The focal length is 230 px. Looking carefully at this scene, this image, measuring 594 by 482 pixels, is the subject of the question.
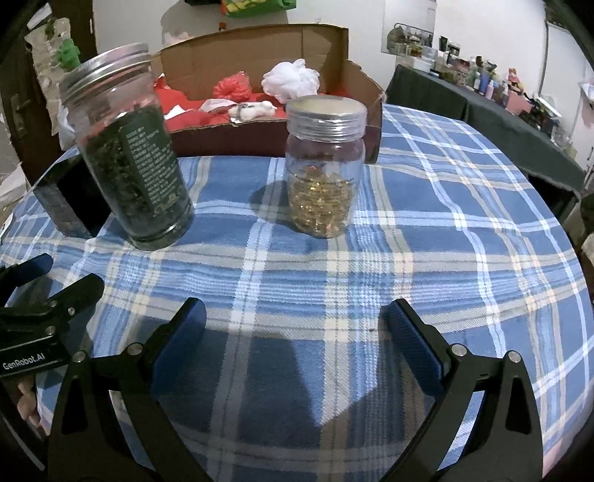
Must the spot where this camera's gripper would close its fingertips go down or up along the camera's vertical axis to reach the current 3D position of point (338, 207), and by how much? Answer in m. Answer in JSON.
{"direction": "up", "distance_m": 0.053}

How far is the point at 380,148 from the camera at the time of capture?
0.222 m

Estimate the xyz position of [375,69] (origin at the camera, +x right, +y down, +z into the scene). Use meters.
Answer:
(0.429, -0.891, 0.929)

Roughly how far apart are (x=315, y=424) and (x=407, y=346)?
5.2 cm

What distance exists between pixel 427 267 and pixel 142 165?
174 mm

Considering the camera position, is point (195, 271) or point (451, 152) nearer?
point (195, 271)

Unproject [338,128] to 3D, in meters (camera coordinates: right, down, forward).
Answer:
(0.019, -0.048, 0.093)

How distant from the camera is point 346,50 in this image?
10.95 inches

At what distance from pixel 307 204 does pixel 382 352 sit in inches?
3.50

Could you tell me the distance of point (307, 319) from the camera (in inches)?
4.25

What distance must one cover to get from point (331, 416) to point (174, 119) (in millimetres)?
300

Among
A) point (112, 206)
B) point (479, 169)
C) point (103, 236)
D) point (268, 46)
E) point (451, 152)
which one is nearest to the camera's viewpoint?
point (112, 206)

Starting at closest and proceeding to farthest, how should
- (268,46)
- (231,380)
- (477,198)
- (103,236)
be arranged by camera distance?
1. (231,380)
2. (103,236)
3. (477,198)
4. (268,46)

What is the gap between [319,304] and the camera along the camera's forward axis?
0.113 metres

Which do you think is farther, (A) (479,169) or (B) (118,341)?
(A) (479,169)

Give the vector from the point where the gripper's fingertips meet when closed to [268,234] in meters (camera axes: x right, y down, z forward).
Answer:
(-0.018, -0.038, 0.014)

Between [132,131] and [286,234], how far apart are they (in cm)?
10.9

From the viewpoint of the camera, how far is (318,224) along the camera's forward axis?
0.449 ft

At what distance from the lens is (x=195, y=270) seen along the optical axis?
0.126 m

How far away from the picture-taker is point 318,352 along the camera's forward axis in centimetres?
9.7

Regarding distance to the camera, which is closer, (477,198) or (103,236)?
(103,236)

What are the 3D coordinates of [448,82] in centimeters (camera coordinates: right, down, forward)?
(70.9, -71.6, 69.7)

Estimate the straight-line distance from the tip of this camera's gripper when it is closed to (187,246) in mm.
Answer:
77

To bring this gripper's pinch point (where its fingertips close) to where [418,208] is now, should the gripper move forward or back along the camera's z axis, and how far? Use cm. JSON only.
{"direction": "forward", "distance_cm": 2.9}

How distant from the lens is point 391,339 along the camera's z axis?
9.9 cm

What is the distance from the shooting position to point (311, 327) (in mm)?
105

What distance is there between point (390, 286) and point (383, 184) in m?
0.095
